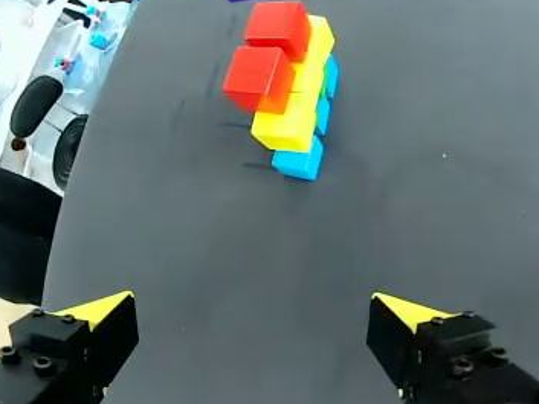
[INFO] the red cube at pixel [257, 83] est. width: 3.7 cm.
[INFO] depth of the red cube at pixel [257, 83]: 17.1 cm.
